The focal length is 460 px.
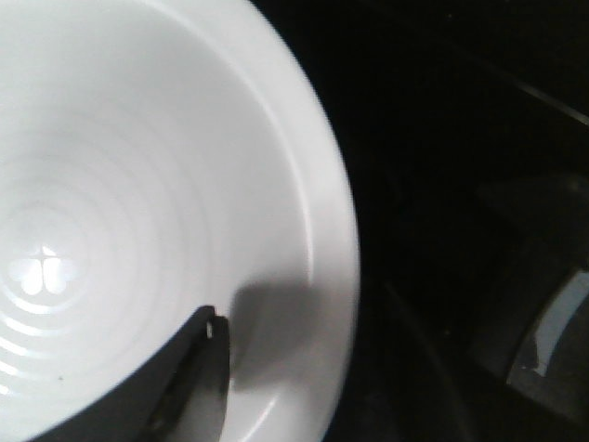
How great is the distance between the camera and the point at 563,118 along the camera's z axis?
0.414 feet

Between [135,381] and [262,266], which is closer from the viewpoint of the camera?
[135,381]

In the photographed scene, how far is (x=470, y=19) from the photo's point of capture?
0.128 m

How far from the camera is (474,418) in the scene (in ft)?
0.237

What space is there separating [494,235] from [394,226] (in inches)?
1.06

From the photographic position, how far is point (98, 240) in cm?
13.9

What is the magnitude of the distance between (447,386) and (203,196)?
8.1cm

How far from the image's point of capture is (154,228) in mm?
136

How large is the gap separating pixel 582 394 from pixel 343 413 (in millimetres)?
64

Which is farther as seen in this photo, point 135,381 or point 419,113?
point 419,113

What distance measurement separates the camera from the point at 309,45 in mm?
133

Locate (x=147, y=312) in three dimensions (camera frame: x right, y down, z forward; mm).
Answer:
(-44, 27, 137)

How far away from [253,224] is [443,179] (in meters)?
0.055

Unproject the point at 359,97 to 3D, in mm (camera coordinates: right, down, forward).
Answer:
(19, -36, 132)

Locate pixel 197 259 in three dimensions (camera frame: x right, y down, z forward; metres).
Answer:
(-0.028, 0.011, 0.133)

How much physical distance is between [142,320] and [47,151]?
59 mm

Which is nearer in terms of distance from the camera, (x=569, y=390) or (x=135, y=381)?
(x=135, y=381)

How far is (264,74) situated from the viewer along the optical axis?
0.106 m

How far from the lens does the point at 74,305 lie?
0.142 meters

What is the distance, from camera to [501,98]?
128 millimetres

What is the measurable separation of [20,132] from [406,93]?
11.6 cm
